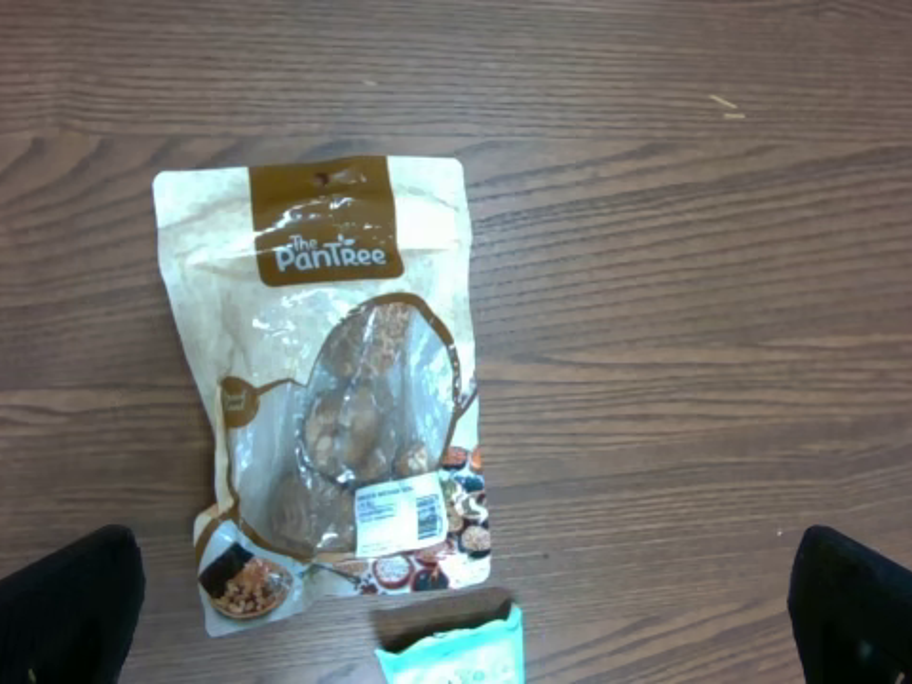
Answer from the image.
If one sentence says the package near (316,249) is not left of centre and another says the package is not right of centre, which sentence is correct, the first or the second? Answer: the second
Hit the package sideways toward the nearest side edge of the frame. Which way is that, right or left? Answer: left
